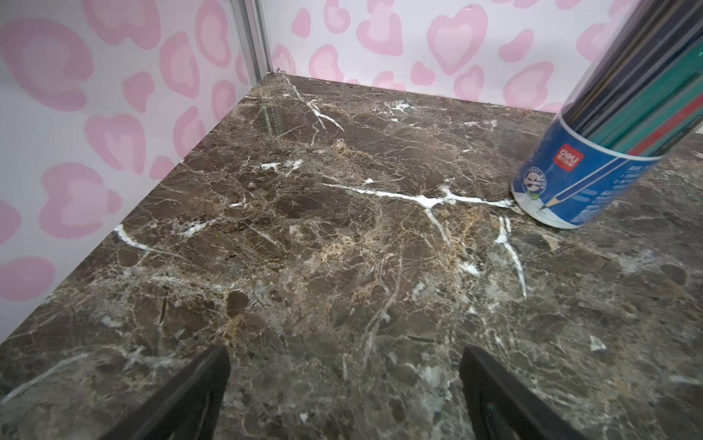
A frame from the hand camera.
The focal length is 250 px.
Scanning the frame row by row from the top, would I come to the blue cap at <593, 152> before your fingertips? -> Yes.
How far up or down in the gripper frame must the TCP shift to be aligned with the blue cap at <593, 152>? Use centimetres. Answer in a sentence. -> Looking through the wrist camera, the vertical separation between the gripper's forward line and the blue cap at <593, 152> is 5.1 cm up.
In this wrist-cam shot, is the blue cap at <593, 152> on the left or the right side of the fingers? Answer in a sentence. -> Relative to the gripper, the blue cap at <593, 152> is on the right.
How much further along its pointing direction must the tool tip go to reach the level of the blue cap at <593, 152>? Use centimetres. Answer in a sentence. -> Looking down the gripper's axis, the fingertips are behind the blue cap at <593, 152> by 10.5 cm.
